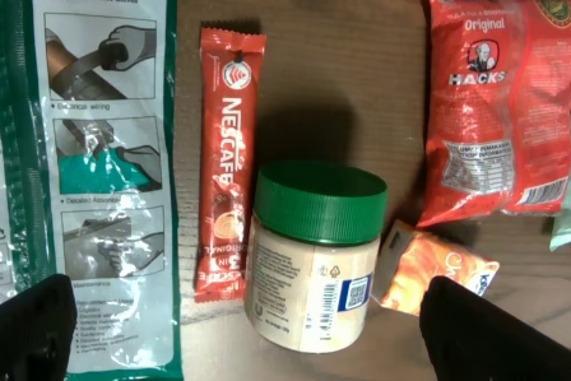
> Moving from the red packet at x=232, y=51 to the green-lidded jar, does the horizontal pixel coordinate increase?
Yes.
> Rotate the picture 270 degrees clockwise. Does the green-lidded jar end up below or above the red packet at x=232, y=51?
Above.
